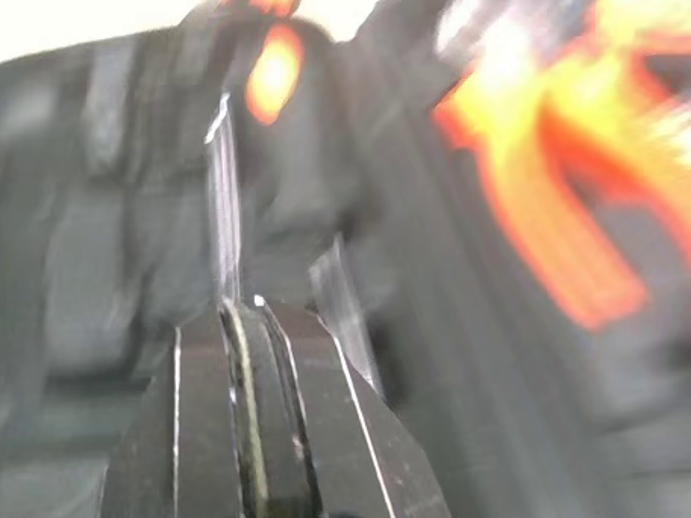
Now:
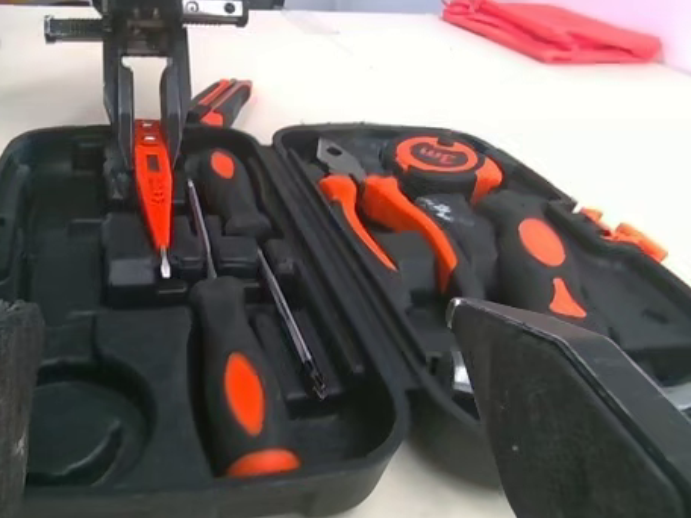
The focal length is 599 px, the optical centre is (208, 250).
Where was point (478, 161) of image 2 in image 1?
out of view
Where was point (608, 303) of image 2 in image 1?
out of view
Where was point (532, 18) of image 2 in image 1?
out of view
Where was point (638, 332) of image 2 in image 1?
out of view
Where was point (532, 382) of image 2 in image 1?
on the gripper
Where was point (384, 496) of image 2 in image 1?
out of view
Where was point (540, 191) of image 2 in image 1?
out of view
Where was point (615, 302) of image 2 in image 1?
out of view
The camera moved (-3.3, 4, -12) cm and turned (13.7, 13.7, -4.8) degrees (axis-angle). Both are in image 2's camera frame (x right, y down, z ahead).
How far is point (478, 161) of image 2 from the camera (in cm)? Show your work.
In image 1: out of view, so can't triangulate
Depth ≈ 33.2 cm
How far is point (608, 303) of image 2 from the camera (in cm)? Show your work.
In image 1: out of view, so can't triangulate
Depth ≈ 24.4 cm
